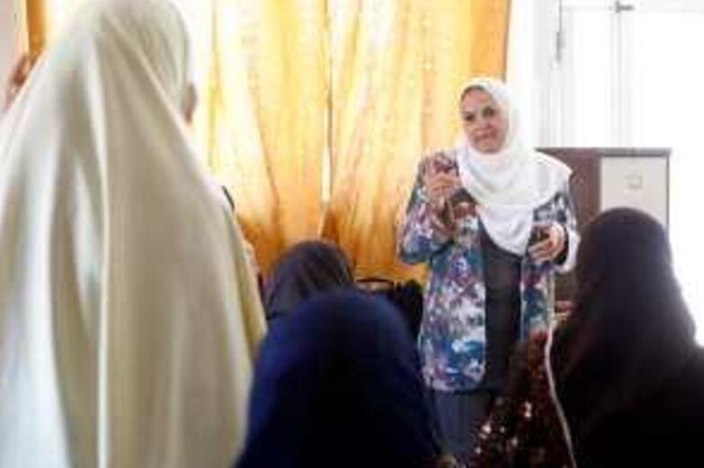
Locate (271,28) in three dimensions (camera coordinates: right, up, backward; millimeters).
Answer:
(-291, 748, -3853)

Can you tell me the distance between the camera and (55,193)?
145cm

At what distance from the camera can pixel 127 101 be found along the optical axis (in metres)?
1.50

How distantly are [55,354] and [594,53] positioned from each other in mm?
3250

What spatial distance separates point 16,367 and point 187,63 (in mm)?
547

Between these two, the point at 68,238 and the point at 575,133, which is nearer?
the point at 68,238

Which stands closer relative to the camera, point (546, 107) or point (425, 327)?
point (425, 327)

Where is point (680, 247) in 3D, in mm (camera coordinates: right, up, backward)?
(1344, -57, -4335)

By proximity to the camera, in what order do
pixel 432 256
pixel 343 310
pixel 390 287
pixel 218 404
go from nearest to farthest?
pixel 343 310 < pixel 218 404 < pixel 432 256 < pixel 390 287

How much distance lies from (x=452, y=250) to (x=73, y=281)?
1.85m

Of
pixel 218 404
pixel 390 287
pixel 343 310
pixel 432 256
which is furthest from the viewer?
pixel 390 287

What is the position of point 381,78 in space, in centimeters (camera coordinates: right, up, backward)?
(11, 57, -391)

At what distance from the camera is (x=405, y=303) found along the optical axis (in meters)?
3.70

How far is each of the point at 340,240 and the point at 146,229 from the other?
2.42 m

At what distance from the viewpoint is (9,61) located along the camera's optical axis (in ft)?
12.0

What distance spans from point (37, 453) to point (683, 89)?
11.5ft

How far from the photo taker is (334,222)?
3898mm

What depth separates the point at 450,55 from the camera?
3956 millimetres

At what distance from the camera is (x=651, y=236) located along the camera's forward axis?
7.77 feet

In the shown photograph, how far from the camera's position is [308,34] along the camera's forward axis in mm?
3874

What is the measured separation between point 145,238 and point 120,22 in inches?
12.9

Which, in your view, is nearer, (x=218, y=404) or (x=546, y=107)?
(x=218, y=404)

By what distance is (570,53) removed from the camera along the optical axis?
421 centimetres
